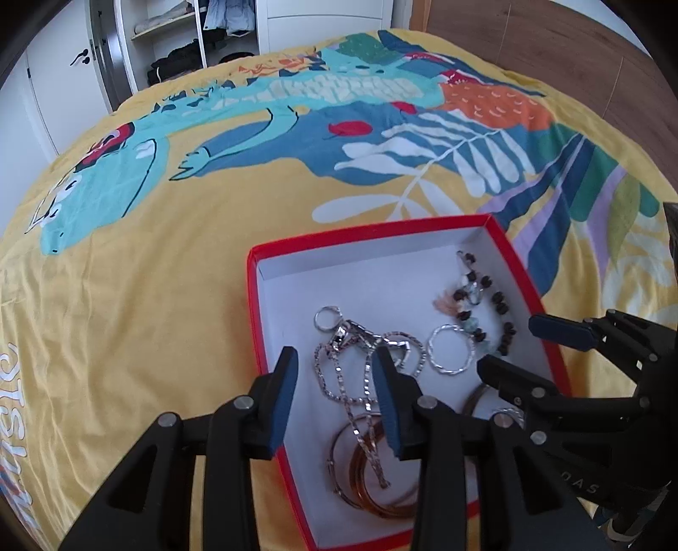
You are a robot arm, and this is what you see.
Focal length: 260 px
Which is further off, the surface at (487, 114) or the red box @ (365, 238)?
Answer: surface at (487, 114)
Could you work out the distance between the surface at (433, 367) and the red box @ (365, 238)? I need it in cm.
Answer: 10.5
does the camera sit more than 19 centimetres from the surface at (494, 104)
Answer: Yes
camera to the yellow bedspread @ (147, 296) distance pls
I need it in cm.
Answer: 18.8
